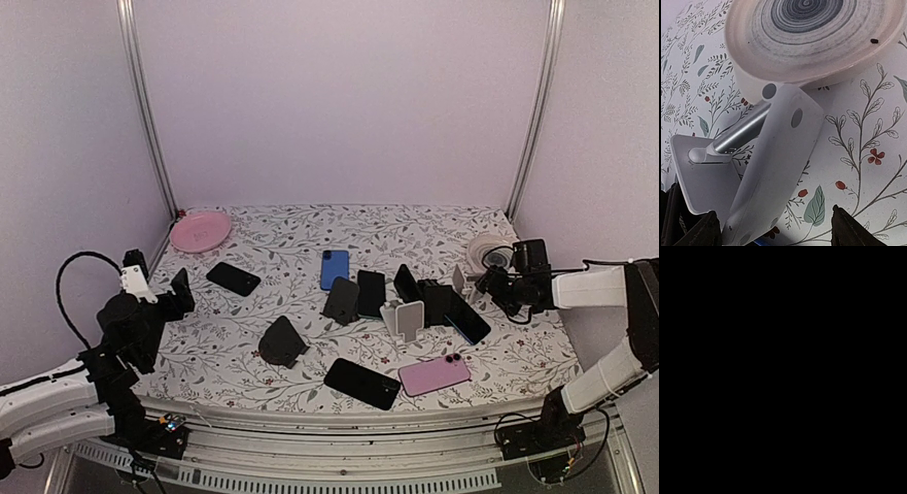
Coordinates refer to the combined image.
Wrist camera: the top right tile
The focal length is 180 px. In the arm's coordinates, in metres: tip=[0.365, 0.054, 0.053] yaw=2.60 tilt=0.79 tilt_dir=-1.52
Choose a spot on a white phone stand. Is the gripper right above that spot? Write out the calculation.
White phone stand: pixel (773, 160)
Where the gripper would land: (804, 202)
Error right in the image ≈ 0.005 m (measured parallel to the ground, though from here the point appears left of the landing spot)
Error up in the image ≈ 0.034 m
Image right, in the arm's axes = (cos(yaw), sin(yaw)) = (cos(2.60), sin(2.60)) = (-0.857, 0.516)
Image up, in the arm's axes = (-sin(yaw), cos(yaw)) = (-0.516, -0.857)
Move = error right * image right + error up * image up = 0.005 * (-0.857, 0.516) + 0.034 * (-0.516, -0.857) = (-0.022, -0.027) m
Target = tip + move = (0.365, 0.054) + (-0.022, -0.027) = (0.343, 0.027) m
Length of the move = sqrt((-0.022)^2 + (-0.027)^2) = 0.035 m
Lined up (within 0.02 m)? 0.035 >= 0.02, so no
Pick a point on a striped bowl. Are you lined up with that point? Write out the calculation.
Striped bowl: pixel (815, 32)
Where the gripper would land: (804, 202)
Error right in the image ≈ 0.023 m
Error up in the image ≈ 0.138 m
Image right, in the arm's axes = (cos(yaw), sin(yaw)) = (cos(2.60), sin(2.60)) = (-0.857, 0.516)
Image up, in the arm's axes = (-sin(yaw), cos(yaw)) = (-0.516, -0.857)
Move = error right * image right + error up * image up = 0.023 * (-0.857, 0.516) + 0.138 * (-0.516, -0.857) = (-0.091, -0.106) m
Target = tip + move = (0.365, 0.054) + (-0.091, -0.106) = (0.274, -0.052) m
Length of the move = sqrt((-0.091)^2 + (-0.106)^2) = 0.140 m
Lined up (within 0.02 m)? 0.140 >= 0.02, so no
